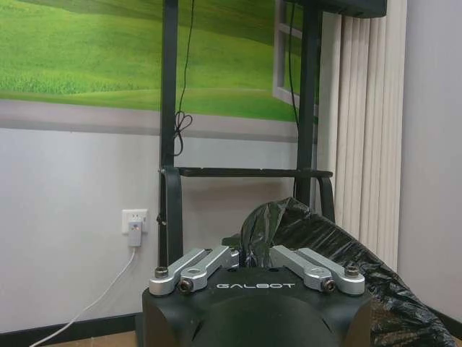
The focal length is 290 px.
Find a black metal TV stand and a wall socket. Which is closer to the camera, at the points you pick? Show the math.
Black metal TV stand: pixel (170, 215), depth ~ 76.2 cm
Wall socket: pixel (140, 215), depth ~ 99.3 cm
Compare the depths: 76.2 < 99.3
Closer to the camera: black metal TV stand
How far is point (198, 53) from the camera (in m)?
1.029
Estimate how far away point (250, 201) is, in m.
1.144
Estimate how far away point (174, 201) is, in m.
0.768
